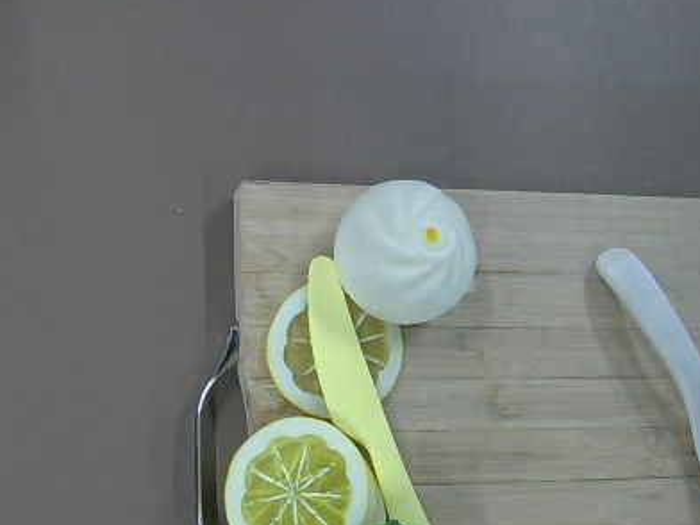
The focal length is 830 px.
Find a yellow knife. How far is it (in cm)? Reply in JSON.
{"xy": [343, 372], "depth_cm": 33.5}
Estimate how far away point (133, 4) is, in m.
0.36
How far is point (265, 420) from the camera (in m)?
0.34
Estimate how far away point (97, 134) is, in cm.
35.4
